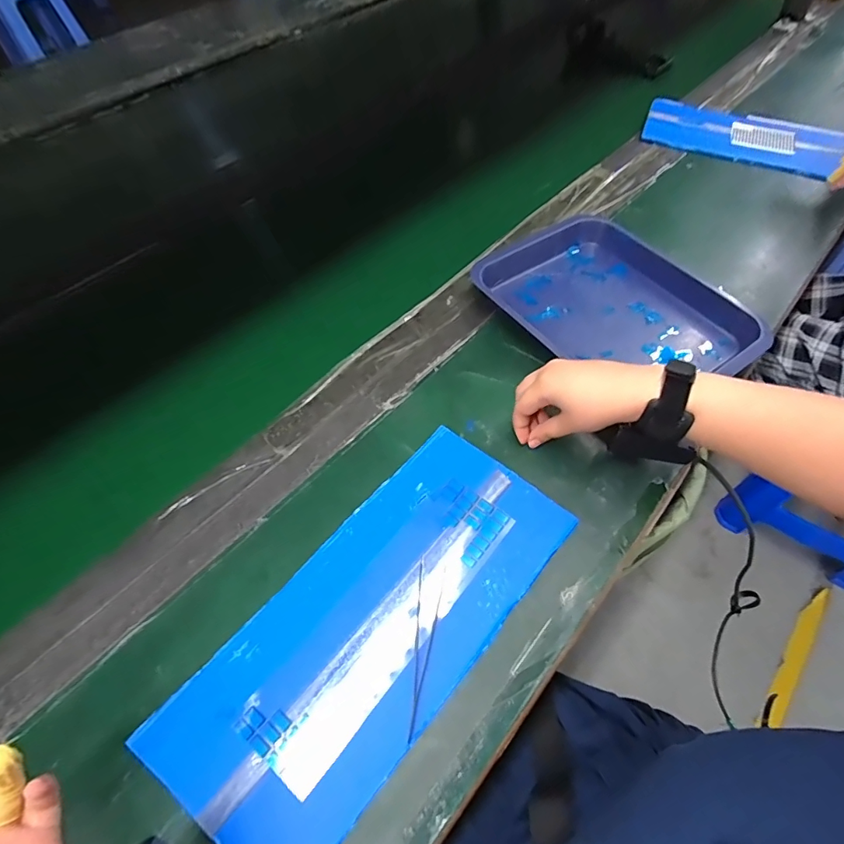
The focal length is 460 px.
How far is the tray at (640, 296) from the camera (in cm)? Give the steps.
Endpoints: (521, 242), (733, 376)
Actual size ≈ 27.8 cm
Apparent size = √((733 − 521)² + (376 − 242)²) = 251 px
Distance from the camera = focal length × actual size / apparent size = 460 × 27.8 / 251 = 50.9 cm
